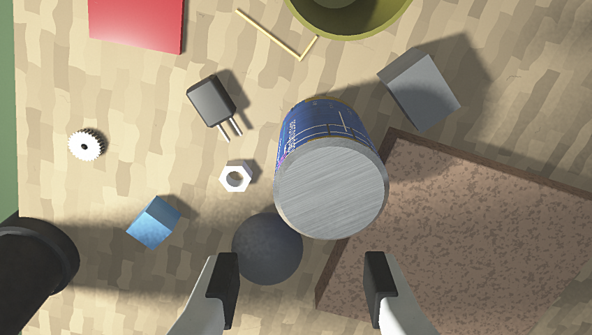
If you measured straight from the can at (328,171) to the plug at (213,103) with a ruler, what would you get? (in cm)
12.7

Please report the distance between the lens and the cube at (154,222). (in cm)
33.3

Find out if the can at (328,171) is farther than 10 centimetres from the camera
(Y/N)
Y

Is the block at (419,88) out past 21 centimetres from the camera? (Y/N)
Y

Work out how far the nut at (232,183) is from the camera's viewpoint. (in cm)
34.2

